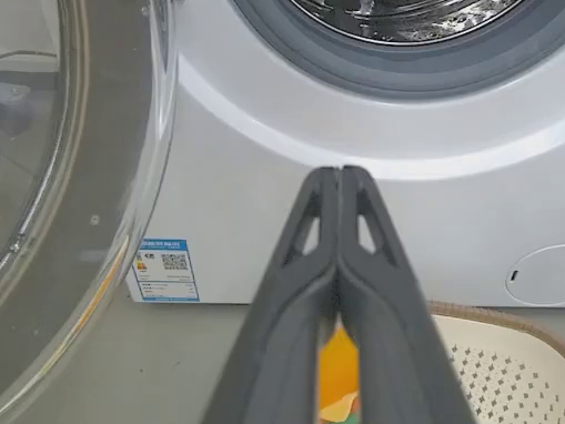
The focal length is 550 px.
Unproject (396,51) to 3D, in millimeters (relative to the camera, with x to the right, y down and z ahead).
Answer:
(102, -145, 471)

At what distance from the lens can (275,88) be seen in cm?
47.9

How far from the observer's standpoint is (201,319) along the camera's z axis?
27.59 inches

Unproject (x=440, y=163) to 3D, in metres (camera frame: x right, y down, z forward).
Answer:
(0.151, -0.046, 0.509)

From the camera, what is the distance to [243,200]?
55.1 cm

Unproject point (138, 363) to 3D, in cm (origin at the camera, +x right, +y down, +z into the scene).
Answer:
(-16.5, 17.3, 66.8)

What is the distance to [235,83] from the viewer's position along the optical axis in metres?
0.48

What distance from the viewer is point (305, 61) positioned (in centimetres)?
46.0

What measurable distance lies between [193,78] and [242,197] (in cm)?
13.1

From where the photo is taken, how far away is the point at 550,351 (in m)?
0.47

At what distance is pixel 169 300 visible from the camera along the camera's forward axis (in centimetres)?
67.6

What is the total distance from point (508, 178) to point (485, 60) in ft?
0.40

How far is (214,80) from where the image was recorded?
0.48 meters

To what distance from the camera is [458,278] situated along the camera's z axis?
60.8 cm
